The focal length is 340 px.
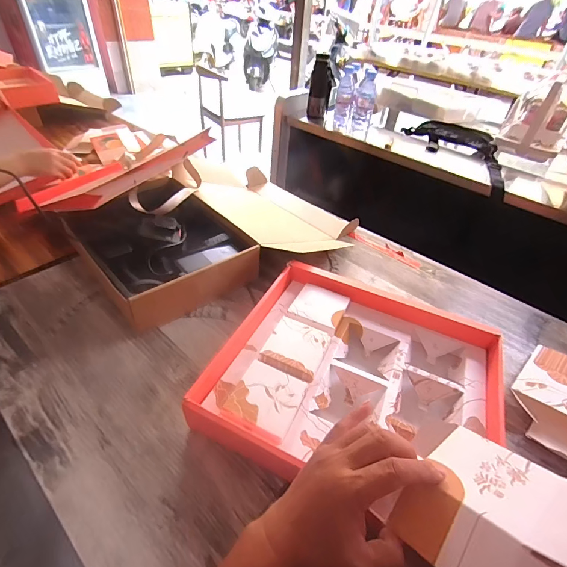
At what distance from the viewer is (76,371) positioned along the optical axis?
1.709ft

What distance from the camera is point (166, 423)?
18.37 inches

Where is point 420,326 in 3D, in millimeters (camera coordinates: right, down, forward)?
(234, 73, 581)

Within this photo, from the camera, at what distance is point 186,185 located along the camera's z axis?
83.9 centimetres

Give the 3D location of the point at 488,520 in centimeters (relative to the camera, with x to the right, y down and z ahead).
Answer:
(15.1, 17.5, 25.1)

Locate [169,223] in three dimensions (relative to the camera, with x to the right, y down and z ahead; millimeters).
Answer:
(-237, -124, 708)

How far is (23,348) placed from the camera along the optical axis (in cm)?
55.0

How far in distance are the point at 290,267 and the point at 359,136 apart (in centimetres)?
83.6

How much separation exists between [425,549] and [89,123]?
64.92 inches

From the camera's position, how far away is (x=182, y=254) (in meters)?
0.69

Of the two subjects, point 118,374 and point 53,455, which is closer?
point 53,455

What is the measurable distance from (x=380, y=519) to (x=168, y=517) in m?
0.24

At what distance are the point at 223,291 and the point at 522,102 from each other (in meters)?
1.38

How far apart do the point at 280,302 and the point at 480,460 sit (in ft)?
1.23

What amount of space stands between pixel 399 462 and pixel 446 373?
1.043 ft

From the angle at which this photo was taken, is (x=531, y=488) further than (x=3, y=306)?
No

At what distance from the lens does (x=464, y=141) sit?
1.18m

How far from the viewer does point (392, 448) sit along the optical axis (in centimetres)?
29.4

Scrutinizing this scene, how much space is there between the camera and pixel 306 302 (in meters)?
0.58

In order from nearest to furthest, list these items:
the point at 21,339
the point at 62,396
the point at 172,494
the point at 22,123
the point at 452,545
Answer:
the point at 452,545 → the point at 172,494 → the point at 62,396 → the point at 21,339 → the point at 22,123

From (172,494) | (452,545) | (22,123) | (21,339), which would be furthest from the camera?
(22,123)

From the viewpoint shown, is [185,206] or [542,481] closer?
[542,481]

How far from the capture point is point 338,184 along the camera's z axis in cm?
187.4
